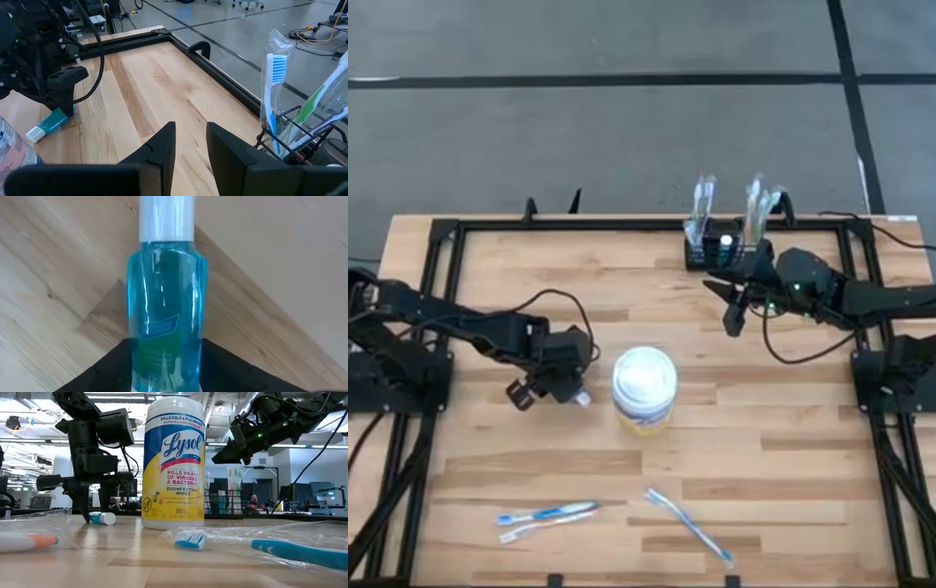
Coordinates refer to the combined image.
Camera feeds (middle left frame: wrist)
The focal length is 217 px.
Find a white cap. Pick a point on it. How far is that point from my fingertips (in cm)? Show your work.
Where the fingertips would meet: pixel (166, 343), depth ≈ 11.0 cm
White cap: pixel (166, 214), depth ≈ 8.3 cm
Ahead = object depth − fingertip depth = 8.3 − 11.0 = -2.7 cm
Right of the fingertips ≈ -0.2 cm
Down from the fingertips ≈ -5.3 cm
Total distance = √(ahead² + right² + down²) = √((-2.7)² + (-0.2)² + (-5.3)²) = 6.0 cm
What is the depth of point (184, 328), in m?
0.09
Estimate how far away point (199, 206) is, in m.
0.09
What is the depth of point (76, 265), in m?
0.11
